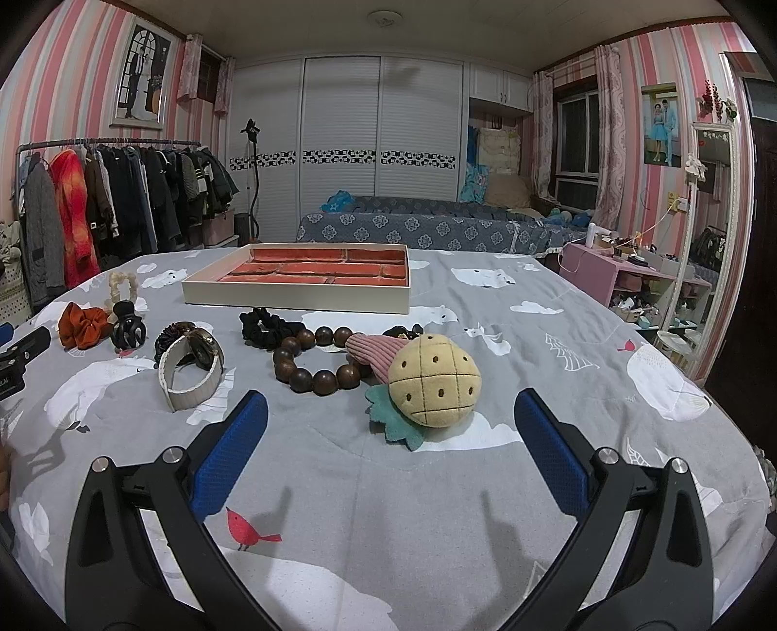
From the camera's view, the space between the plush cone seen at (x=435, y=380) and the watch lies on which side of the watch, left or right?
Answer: right
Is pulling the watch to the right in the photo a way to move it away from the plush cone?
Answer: no
